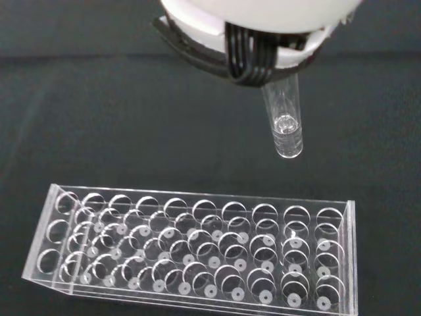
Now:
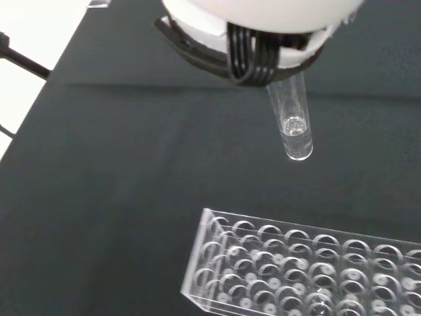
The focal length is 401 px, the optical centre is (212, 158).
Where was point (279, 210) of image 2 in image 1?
[147, 180]
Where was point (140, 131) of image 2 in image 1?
[0, 109]
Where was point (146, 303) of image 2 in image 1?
[4, 295]
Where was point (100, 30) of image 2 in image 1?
out of view
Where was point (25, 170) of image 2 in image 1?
out of view
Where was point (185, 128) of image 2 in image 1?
[50, 101]
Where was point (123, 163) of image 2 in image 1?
out of view
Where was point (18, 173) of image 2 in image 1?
out of view
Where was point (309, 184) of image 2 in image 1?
[178, 150]
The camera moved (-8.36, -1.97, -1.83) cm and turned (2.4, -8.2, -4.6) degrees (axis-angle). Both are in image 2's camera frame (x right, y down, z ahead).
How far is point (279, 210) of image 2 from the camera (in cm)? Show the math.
In image 1: (147, 180)
Lens distortion: small
With the camera's turn undone = (147, 180) rotated by (-2.4, 8.2, 4.6) degrees = (203, 194)
Shift in x = 203 − 279 = -76 px
Pixels from centre = 203 − 212 = -9 px
Depth = (focal length × move right − pixels from centre × move ahead) ÷ shift = (401 × (-8.36) − (-9) × (-1.83)) ÷ (-76) = (-3352.36 − 16.47) ÷ (-76) = -3368.83 ÷ (-76) = 44.3 cm
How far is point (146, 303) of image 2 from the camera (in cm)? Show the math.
In image 1: (4, 295)
Lens distortion: small
With the camera's turn undone = (4, 295) rotated by (-2.4, 8.2, 4.6) degrees = (60, 291)
Shift in x = 60 − 146 = -86 px
Pixels from centre = 60 − 212 = -152 px
Depth = (focal length × move right − pixels from centre × move ahead) ÷ shift = (401 × (-8.36) − (-152) × (-1.83)) ÷ (-86) = (-3352.36 − 278.16) ÷ (-86) = -3630.52 ÷ (-86) = 42.2 cm
